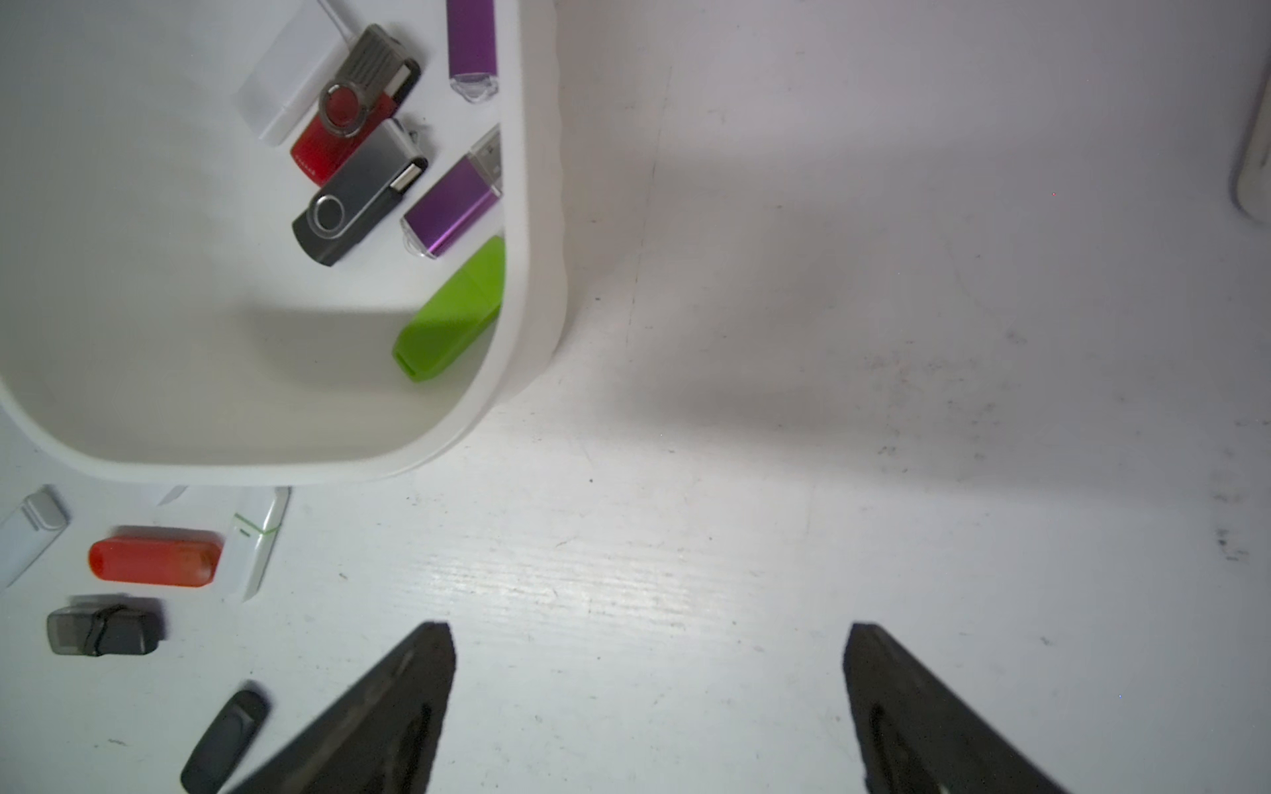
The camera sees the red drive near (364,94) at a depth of sixteen centimetres.
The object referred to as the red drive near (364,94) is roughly six centimetres long.
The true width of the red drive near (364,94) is two centimetres.
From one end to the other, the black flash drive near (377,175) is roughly six centimetres.
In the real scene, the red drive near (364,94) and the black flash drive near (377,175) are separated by three centimetres, point to point.
